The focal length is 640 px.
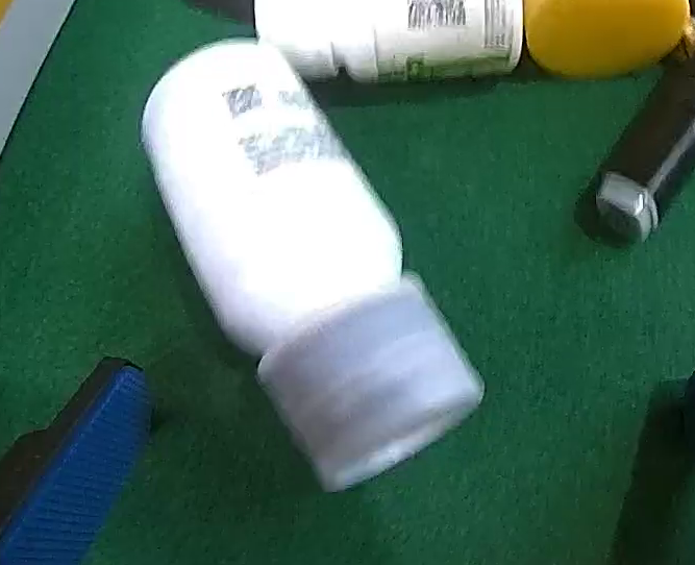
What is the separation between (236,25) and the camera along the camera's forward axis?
0.475 feet

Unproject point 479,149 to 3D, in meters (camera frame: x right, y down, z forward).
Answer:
(0.027, -0.027, 0.126)

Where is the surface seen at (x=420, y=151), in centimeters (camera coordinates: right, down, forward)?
(1.5, -2.6, 12.7)

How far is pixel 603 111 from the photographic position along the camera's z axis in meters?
0.127

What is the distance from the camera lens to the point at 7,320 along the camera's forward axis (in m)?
0.118

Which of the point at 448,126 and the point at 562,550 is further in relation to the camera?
the point at 448,126

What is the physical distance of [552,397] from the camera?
10.5 cm

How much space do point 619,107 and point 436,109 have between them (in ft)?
0.134

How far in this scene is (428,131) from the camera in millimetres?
128

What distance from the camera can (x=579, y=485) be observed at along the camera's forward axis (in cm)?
9.8

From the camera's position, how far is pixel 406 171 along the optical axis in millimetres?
125

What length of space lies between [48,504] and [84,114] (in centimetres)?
9.4

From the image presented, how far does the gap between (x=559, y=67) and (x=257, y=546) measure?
112 millimetres

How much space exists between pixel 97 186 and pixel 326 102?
5.3cm

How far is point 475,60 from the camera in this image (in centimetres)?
12.3

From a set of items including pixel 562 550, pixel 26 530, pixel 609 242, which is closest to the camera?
pixel 26 530

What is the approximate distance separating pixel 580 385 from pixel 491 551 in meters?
0.033

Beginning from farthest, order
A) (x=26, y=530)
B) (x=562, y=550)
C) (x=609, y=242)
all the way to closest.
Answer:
(x=609, y=242)
(x=562, y=550)
(x=26, y=530)

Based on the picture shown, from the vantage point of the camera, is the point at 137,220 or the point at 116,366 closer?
the point at 116,366

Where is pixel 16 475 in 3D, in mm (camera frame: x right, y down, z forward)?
(-46, 28, 77)

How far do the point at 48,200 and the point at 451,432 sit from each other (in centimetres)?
9.5

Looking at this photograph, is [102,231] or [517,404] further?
[102,231]

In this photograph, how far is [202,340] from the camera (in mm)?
114
